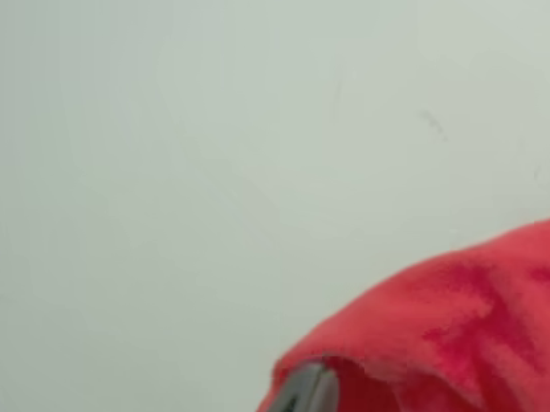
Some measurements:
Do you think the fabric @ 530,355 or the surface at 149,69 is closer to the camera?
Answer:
fabric @ 530,355
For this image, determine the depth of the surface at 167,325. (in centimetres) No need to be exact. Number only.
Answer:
67
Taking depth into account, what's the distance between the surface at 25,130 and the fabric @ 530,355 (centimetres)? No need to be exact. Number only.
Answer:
52
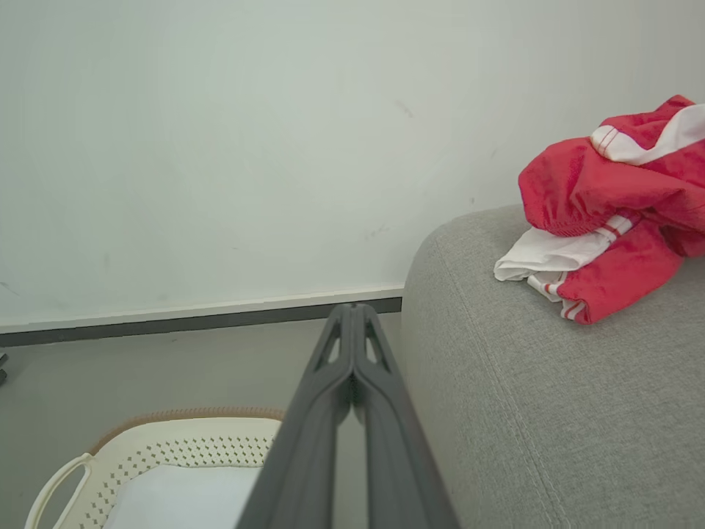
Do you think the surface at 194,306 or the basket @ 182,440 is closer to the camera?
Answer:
basket @ 182,440
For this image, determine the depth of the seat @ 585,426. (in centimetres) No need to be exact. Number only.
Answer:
20
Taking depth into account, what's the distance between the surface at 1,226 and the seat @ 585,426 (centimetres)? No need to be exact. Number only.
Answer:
102
